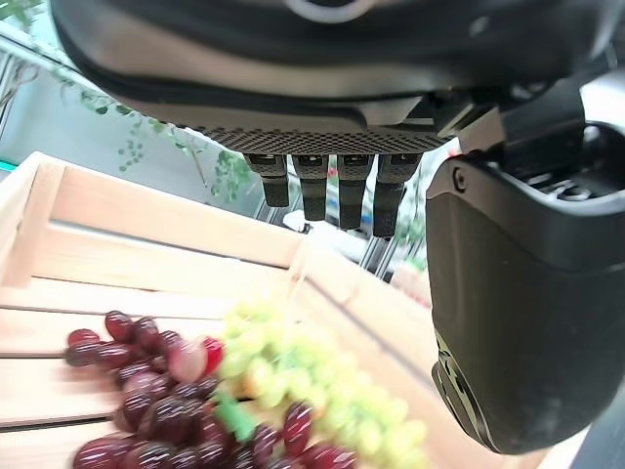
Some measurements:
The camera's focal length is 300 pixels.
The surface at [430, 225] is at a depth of 90 millimeters.
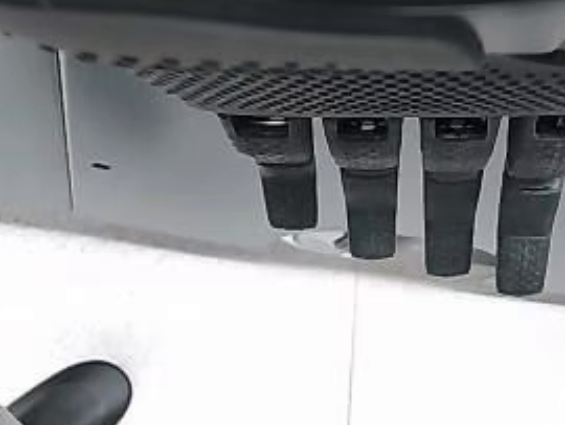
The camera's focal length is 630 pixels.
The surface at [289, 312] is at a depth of 629 millimeters.
